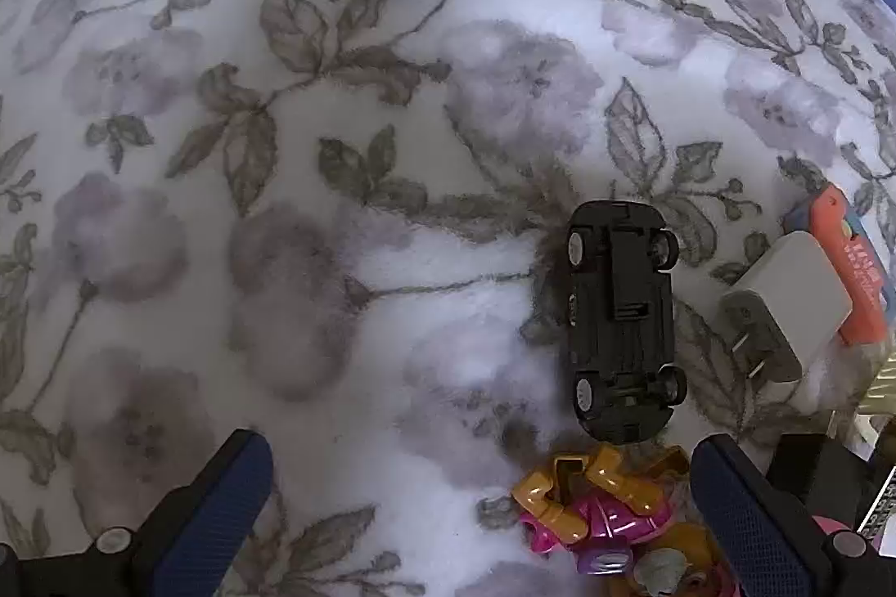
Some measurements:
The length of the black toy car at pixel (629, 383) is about 0.074 m.
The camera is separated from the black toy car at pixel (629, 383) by 0.145 m.
